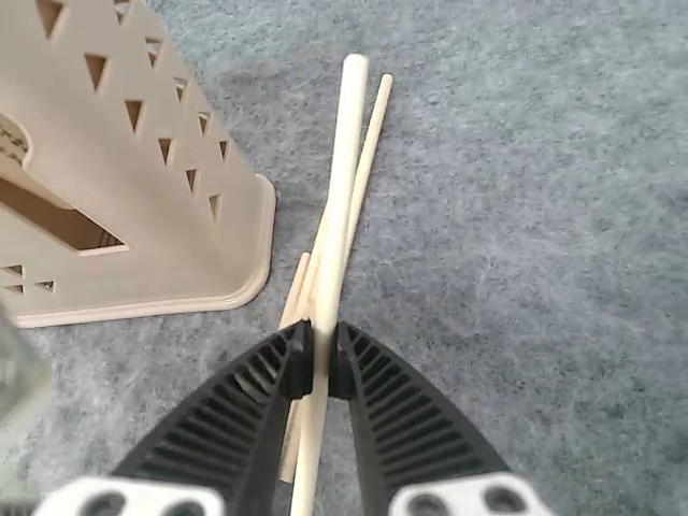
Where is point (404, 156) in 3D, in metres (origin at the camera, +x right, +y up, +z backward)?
(0.024, 0.049, -0.231)

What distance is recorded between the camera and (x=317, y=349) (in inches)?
5.25

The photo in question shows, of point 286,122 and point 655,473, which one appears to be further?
point 286,122

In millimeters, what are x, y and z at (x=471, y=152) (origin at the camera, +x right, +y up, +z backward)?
(54, 49, -223)

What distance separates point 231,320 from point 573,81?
192 mm

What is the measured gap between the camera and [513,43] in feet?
0.82

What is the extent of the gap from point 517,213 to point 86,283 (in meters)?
0.18

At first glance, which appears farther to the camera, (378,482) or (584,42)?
(584,42)

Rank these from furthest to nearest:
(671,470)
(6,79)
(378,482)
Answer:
(671,470) > (6,79) > (378,482)

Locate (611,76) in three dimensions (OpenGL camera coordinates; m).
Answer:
(0.118, 0.084, -0.224)

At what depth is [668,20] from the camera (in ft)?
0.76

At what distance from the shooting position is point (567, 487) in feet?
0.52

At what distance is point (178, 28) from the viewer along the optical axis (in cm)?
33.3

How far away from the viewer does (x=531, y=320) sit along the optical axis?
182mm

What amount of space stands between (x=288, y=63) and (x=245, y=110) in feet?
0.13

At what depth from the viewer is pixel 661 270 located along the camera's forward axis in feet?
0.58

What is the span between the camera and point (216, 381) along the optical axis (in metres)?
0.10

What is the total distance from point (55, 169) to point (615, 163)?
0.20m

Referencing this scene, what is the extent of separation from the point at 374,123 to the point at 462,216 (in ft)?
0.23

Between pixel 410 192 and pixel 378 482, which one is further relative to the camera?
pixel 410 192

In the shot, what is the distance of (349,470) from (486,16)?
236 mm

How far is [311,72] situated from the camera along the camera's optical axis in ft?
0.91

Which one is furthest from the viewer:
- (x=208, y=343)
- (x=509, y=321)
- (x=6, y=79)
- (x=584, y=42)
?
(x=584, y=42)
